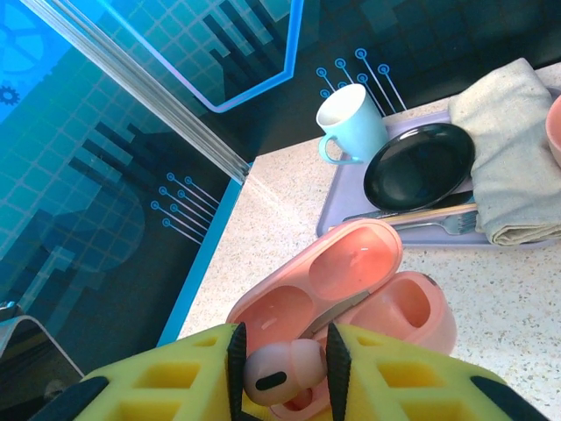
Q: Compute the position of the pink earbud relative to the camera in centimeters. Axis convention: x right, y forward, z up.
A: (0.0, 8.3, -3.9)
